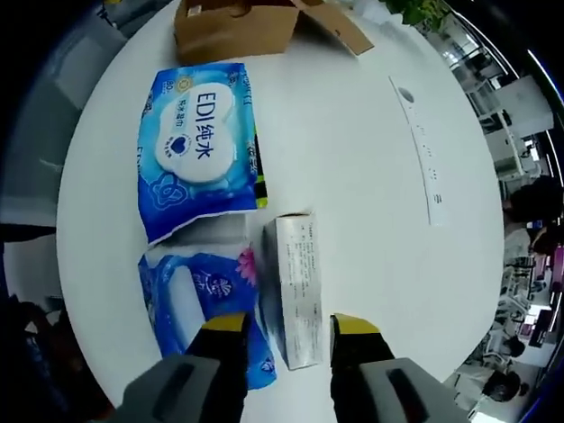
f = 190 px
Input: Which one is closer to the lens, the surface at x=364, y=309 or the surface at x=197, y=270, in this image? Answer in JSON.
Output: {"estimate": "surface at x=197, y=270"}
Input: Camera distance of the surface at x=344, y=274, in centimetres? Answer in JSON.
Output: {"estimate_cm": 18.6}
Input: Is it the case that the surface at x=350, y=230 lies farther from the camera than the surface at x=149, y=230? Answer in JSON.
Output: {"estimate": true}
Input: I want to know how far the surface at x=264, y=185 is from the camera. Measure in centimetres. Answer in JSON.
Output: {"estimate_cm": 17.9}
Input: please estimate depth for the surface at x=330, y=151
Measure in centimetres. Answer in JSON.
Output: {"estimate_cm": 20.3}
